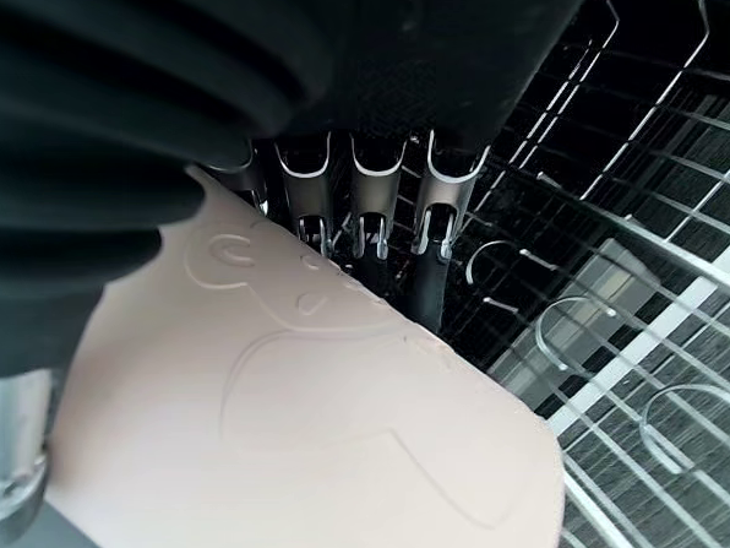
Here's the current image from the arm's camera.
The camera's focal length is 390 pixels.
1. Work out how far the point at (172, 194) is from the camera's viewpoint. A rough figure will do. Don't use digits.
Six centimetres
2. Looking at this photo, is the point at (326, 209) or the point at (161, 381) farther from where the picture was taken?
The point at (326, 209)
3. Which object has the greater depth, the point at (185, 243) or the point at (446, 193)?
The point at (446, 193)
4. Give me the range from the camera to the point at (50, 490). A rough figure will do. Don't use digits.
Seven centimetres
5. How far is the point at (210, 515) from me, looking through this camera? A rough figure will do. Don't use digits.
Seven centimetres
